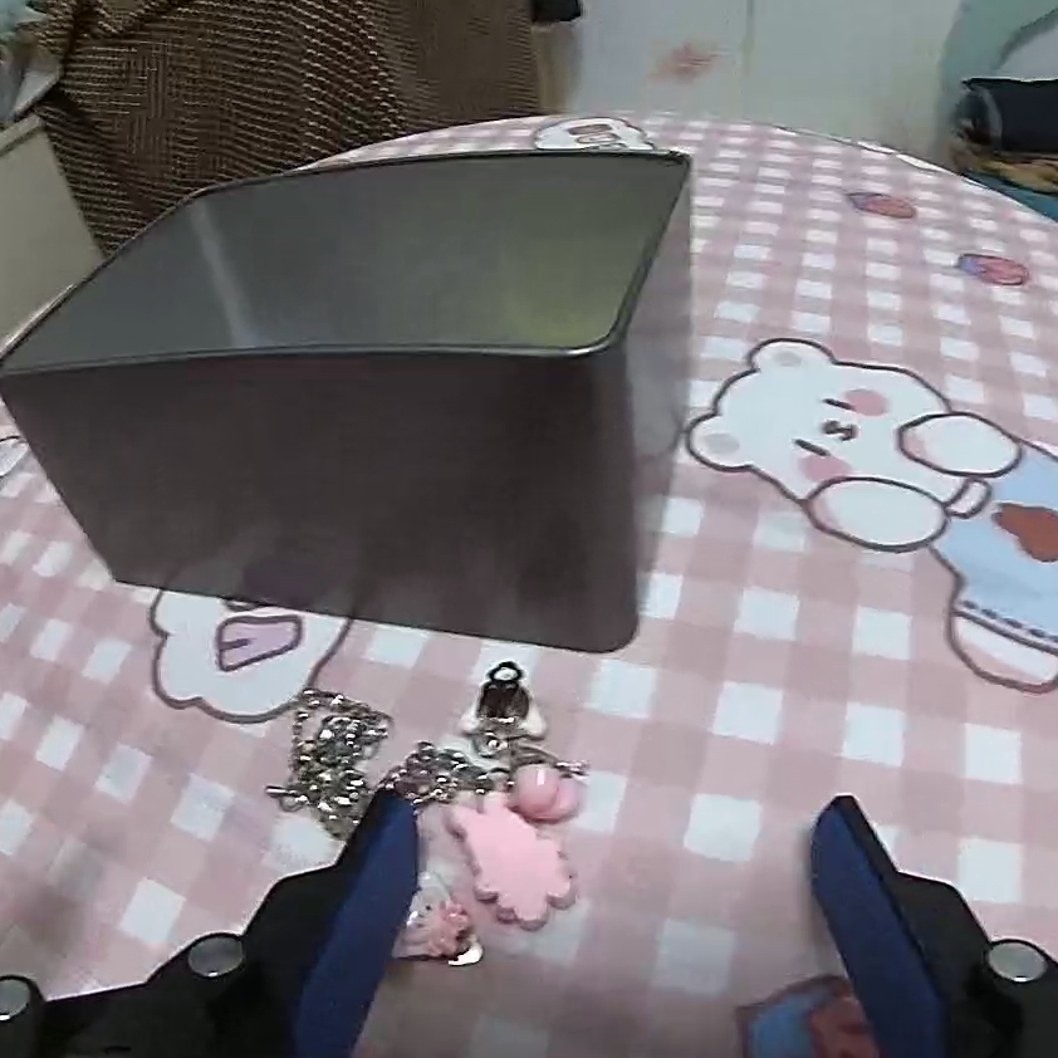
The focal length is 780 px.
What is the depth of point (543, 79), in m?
1.236
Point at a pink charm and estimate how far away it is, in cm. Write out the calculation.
Position in the image: (522, 870)
Opposite edges: (474, 874), (557, 841)
Size in pixels = sqrt((557 - 474)**2 + (874 - 841)**2) = 89 px
True size ~ 1.5 cm
Depth = focal length * true size / size in pixels = 780 * 1.5 / 89 = 13.1 cm
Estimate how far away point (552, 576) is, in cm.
13.7
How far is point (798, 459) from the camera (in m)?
0.188
